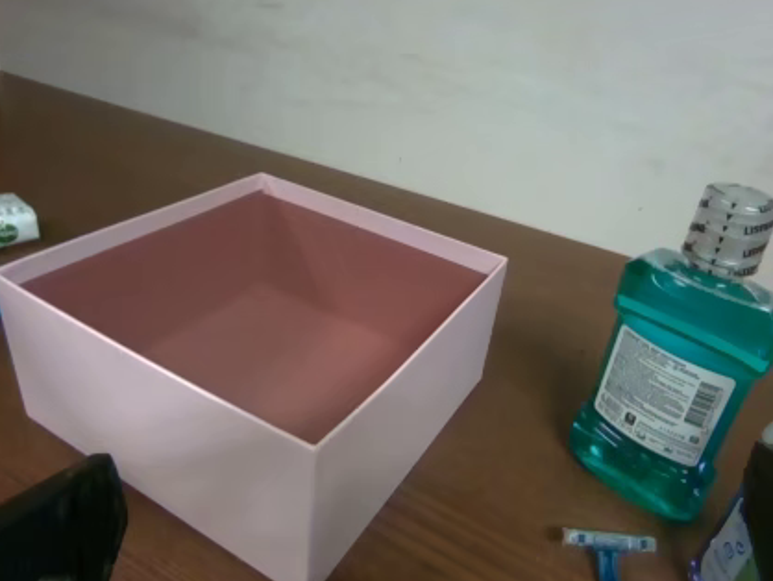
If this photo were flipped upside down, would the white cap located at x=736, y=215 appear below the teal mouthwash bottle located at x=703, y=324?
Yes
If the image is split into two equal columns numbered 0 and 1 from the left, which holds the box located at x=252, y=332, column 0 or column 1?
Column 0
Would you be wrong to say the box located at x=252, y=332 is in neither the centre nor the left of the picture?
Yes
